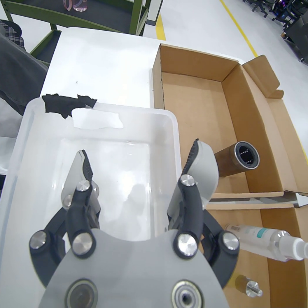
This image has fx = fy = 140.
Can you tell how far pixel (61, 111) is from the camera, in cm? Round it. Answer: About 18cm.
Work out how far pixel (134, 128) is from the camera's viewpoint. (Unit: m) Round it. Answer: Somewhere near 0.23m.
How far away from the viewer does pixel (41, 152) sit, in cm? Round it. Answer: Depth: 21cm.
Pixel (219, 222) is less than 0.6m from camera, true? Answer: yes
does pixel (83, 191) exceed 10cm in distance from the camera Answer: no
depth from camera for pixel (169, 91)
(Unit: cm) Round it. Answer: The camera is 34cm from pixel (169, 91).
